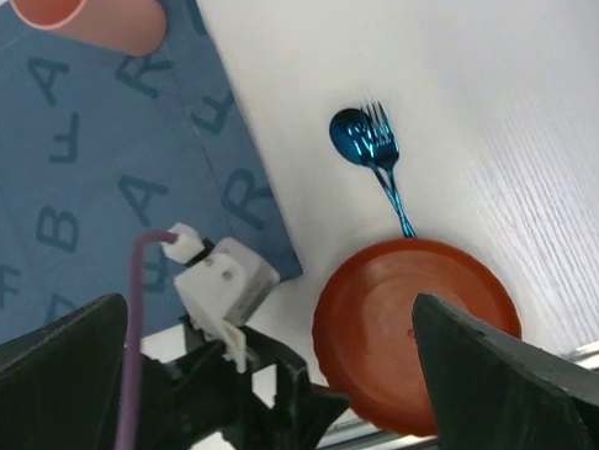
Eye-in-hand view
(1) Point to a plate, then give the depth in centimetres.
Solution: (x=374, y=326), 44.3 cm
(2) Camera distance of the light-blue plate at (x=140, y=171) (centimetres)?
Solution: Not in view.
